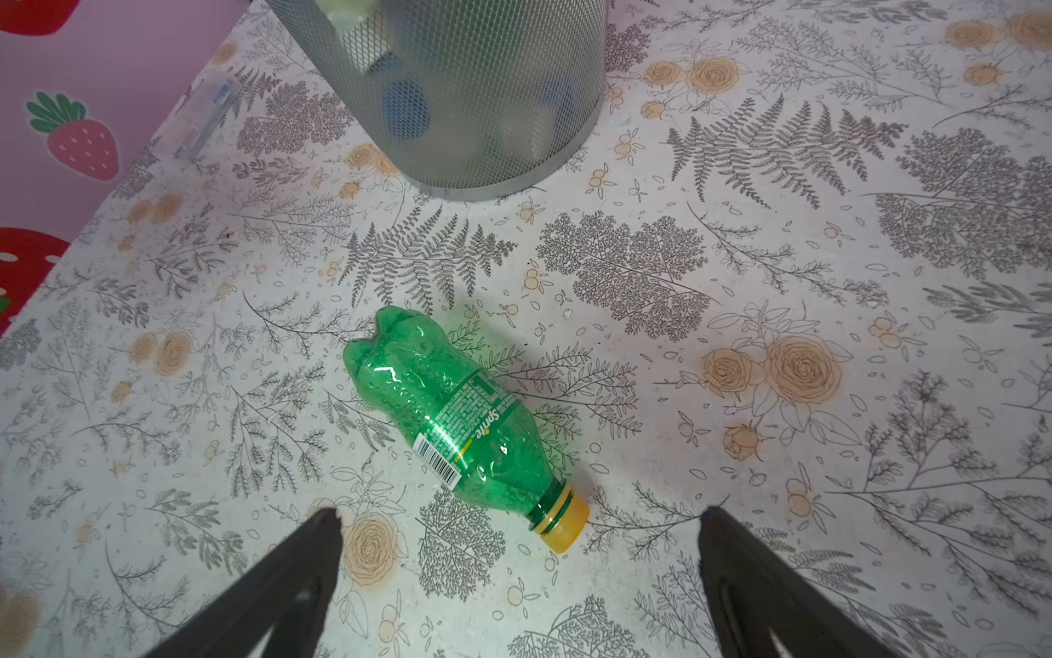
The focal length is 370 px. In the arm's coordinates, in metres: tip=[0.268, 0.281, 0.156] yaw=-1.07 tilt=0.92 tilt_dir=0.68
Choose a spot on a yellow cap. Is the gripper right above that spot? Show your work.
Yellow cap: at (560, 531)
Where the gripper would land: (562, 516)
Offset right in the image ≈ -0.002 m
Offset up in the image ≈ -0.007 m
Image right, in the arm's axes = (cos(yaw), sin(yaw)) = (cos(-1.07), sin(-1.07)) = (0.480, -0.877)
Image up, in the arm's axes = (-sin(yaw), cos(yaw)) = (0.877, 0.480)
Move = offset right × image right + offset up × image up = -0.002 × (0.480, -0.877) + (-0.007) × (0.877, 0.480) = (-0.007, -0.002) m
New position = tip + move = (0.268, 0.281) + (-0.007, -0.002) = (0.261, 0.279) m
Length of the move = √((-0.007)² + (-0.002)²) = 0.007 m
Lined up (within 0.02 m)? 0.007 < 0.02, so yes
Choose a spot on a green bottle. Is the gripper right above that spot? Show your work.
Green bottle: at (469, 428)
Where the gripper would land: (562, 516)
Offset right in the image ≈ -0.044 m
Offset up in the image ≈ 0.039 m
Image right, in the arm's axes = (cos(yaw), sin(yaw)) = (cos(-1.07), sin(-1.07)) = (0.480, -0.877)
Image up, in the arm's axes = (-sin(yaw), cos(yaw)) = (0.877, 0.480)
Move = offset right × image right + offset up × image up = -0.044 × (0.480, -0.877) + 0.039 × (0.877, 0.480) = (0.013, 0.057) m
New position = tip + move = (0.268, 0.281) + (0.013, 0.057) = (0.281, 0.338) m
Length of the move = √(0.013² + 0.057²) = 0.058 m
Lined up (within 0.02 m)? 0.058 ≥ 0.02, so no
